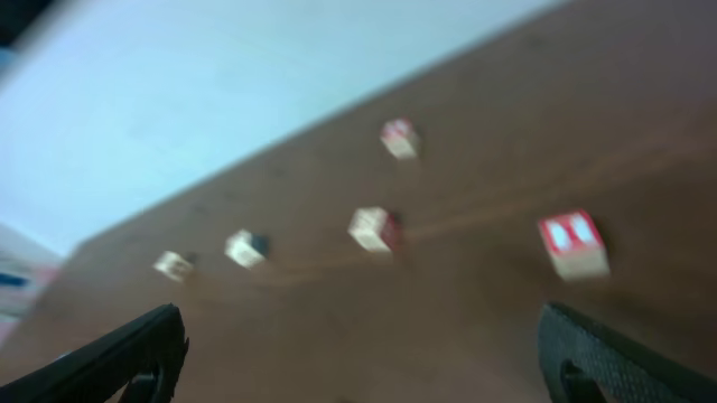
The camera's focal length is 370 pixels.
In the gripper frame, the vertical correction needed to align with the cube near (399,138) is 0.04 m down.
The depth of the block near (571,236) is 0.24 m.
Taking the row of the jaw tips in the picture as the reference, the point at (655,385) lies below it.
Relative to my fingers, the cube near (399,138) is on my right.
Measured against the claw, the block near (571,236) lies right.
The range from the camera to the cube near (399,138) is 0.44 m.
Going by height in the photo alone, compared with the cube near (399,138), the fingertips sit lower.
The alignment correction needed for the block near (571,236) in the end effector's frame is 0.14 m right and 0.05 m down.
